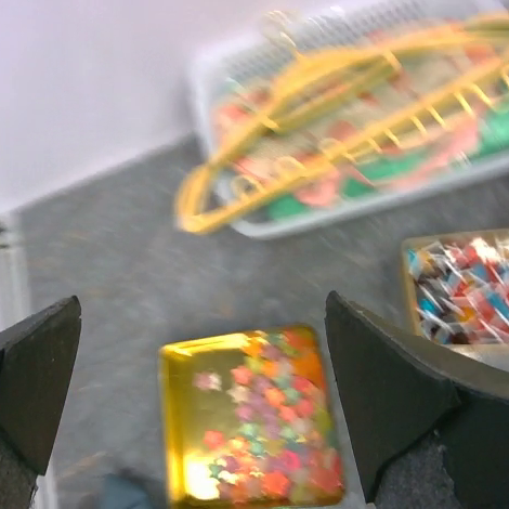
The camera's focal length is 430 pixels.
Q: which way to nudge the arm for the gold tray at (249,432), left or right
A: Right.
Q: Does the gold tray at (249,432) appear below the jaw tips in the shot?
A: Yes.
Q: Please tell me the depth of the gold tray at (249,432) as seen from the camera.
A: 468 millimetres.
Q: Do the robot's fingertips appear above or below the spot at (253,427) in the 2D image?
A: Above.
